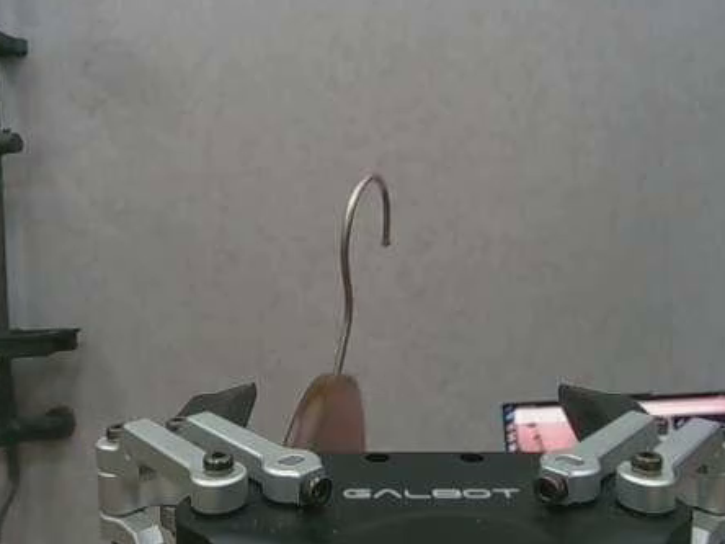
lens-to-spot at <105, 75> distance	121.6 centimetres
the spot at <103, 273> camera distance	122.9 centimetres
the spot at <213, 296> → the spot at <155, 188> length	23.1 centimetres
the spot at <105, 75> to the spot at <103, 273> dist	37.7 centimetres
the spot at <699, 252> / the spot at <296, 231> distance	70.1 centimetres
